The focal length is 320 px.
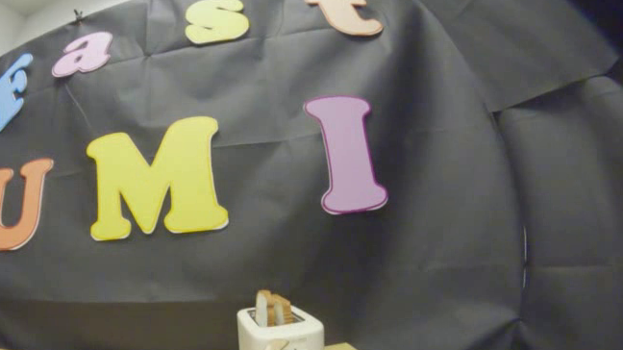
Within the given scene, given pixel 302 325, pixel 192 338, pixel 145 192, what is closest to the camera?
pixel 302 325

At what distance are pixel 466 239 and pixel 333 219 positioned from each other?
33.7 centimetres

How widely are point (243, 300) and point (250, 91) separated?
0.580 meters

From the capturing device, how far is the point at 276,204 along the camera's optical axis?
675 mm

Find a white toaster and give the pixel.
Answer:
[280,344]

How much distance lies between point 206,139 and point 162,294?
1.394ft

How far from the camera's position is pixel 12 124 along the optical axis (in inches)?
28.50

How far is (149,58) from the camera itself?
32.90 inches

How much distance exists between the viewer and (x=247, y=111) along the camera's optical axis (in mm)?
765

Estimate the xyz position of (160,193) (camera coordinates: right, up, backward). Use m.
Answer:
(-0.342, -0.038, -0.667)

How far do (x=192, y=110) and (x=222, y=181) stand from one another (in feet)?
0.799

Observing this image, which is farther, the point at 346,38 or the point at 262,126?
the point at 346,38

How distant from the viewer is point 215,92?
79.2 centimetres

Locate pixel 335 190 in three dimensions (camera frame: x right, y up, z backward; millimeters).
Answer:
(51, -36, -680)

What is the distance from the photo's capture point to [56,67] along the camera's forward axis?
819mm

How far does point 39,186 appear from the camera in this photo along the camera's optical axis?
25.83 inches

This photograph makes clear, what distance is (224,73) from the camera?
82.0 centimetres

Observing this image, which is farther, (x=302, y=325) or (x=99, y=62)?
(x=99, y=62)
